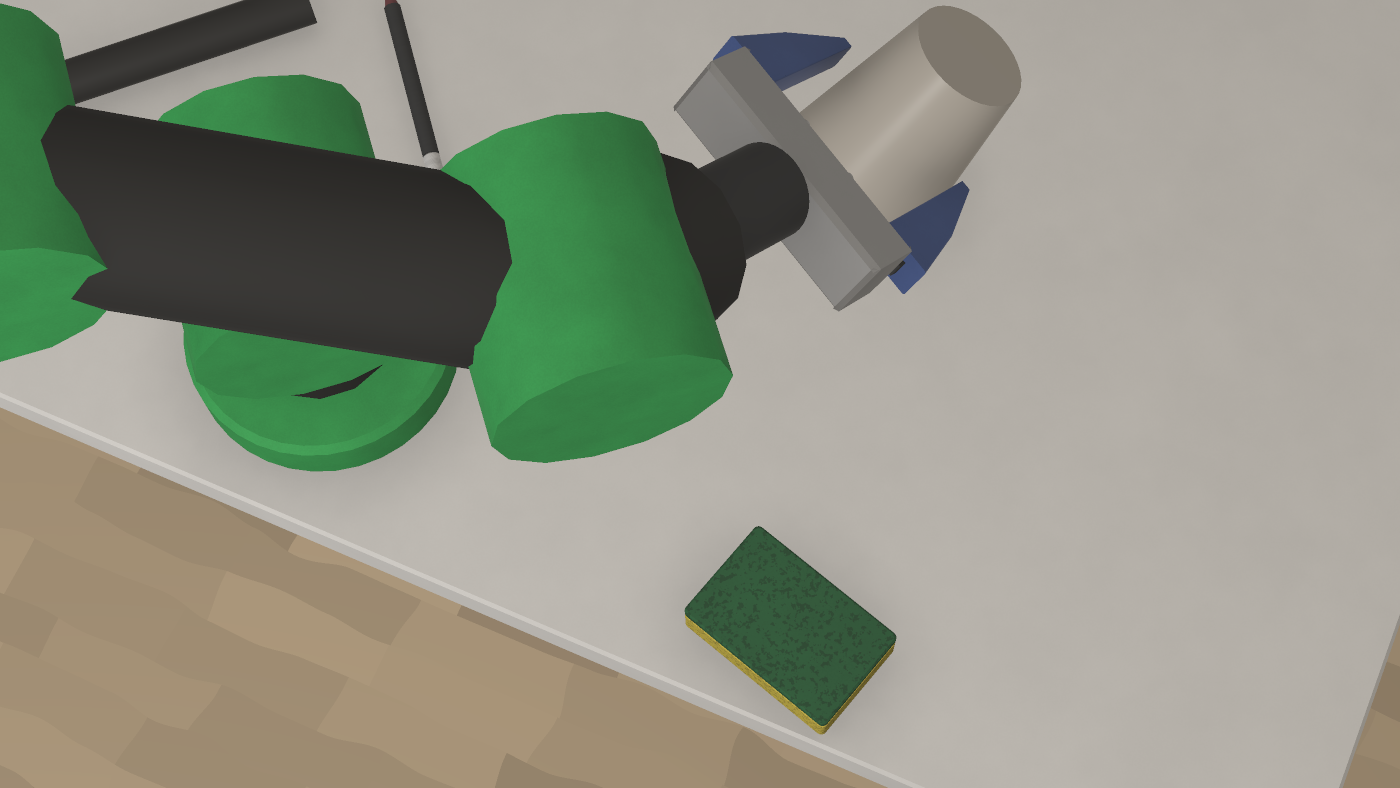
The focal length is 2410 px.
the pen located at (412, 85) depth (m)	1.3
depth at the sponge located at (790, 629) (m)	1.2
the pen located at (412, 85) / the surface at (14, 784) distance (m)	1.0
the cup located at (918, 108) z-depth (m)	1.2
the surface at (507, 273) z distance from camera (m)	1.0
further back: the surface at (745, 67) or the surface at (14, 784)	surface at (14, 784)
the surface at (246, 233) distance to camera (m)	1.0
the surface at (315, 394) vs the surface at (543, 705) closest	surface at (315, 394)
